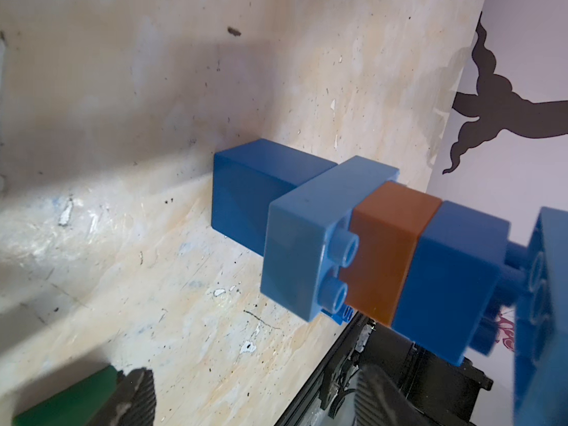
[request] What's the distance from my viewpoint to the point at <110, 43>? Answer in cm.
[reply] The z-distance from the camera to the point at <110, 43> is 8.2 centimeters.
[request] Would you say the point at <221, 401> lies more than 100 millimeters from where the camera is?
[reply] yes
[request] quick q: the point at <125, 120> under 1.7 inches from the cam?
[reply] no
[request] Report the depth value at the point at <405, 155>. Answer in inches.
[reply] The point at <405, 155> has a depth from the camera of 15.9 inches.
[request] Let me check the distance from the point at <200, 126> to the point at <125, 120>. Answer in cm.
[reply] The segment joining the point at <200, 126> and the point at <125, 120> has a length of 3.0 centimeters.
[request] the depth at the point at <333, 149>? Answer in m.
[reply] The camera is separated from the point at <333, 149> by 0.228 meters.
